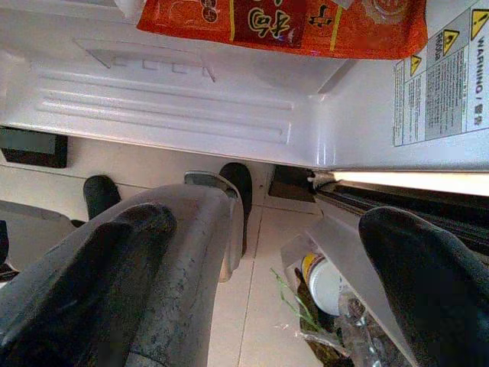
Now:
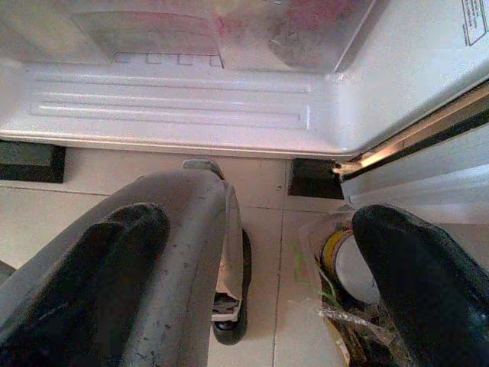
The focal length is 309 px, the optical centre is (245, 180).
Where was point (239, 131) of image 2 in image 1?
[226, 142]
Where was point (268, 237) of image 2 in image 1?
[250, 226]
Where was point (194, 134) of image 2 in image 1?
[185, 142]
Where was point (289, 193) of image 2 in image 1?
[269, 193]
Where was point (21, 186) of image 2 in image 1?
[29, 168]
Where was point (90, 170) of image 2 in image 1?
[91, 158]
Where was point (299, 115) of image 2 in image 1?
[280, 129]
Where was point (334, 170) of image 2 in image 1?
[308, 178]
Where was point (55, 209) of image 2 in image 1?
[60, 191]
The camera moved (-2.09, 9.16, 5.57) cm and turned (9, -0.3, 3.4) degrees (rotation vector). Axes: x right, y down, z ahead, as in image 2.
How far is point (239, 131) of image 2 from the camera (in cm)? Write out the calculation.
Match in image 1: (226, 142)
Lens distortion: small
With the camera's turn undone = (226, 142) rotated by (-9, 0.3, -3.4) degrees = (227, 192)
Parallax in y = 192 − 131 = 61 px
Pixels from centre = 192 − 180 = 12 px
Depth = (focal length × move down − pixels from centre × move ahead) ÷ parallax = (309 × 9.16 − 12 × 5.57) ÷ 61 = (2830.44 − 66.84) ÷ 61 = 2763.6 ÷ 61 = 45.3 cm
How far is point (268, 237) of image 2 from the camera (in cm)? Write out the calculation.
Match in image 1: (250, 226)
Lens distortion: small
With the camera's turn undone = (250, 226) rotated by (-9, 0.3, -3.4) degrees = (256, 277)
Parallax in y = 277 − 237 = 40 px
Pixels from centre = 277 − 180 = 97 px
Depth = (focal length × move down − pixels from centre × move ahead) ÷ parallax = (309 × 9.16 − 97 × 5.57) ÷ 40 = (2830.44 − 540.29) ÷ 40 = 2290.15 ÷ 40 = 57.3 cm
